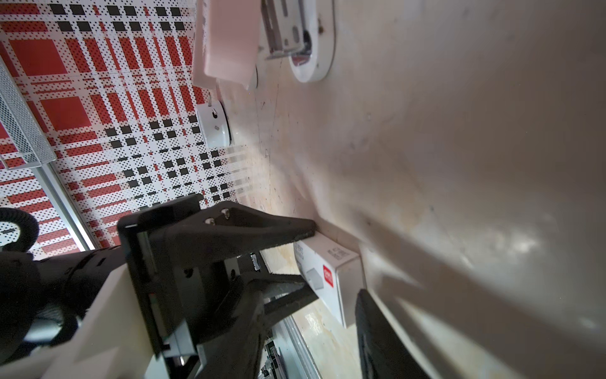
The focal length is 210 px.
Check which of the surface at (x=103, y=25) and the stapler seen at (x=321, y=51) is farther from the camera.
the surface at (x=103, y=25)
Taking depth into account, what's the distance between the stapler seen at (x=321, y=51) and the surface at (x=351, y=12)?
Close to 1.5 centimeters.
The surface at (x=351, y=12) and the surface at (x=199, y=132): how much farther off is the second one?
Estimated 60.4 centimeters.
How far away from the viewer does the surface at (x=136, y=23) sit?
Roughly 54.4 centimeters from the viewpoint.
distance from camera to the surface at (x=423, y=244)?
Estimated at 6.7 centimeters.
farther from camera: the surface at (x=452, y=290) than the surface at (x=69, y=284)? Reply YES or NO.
NO
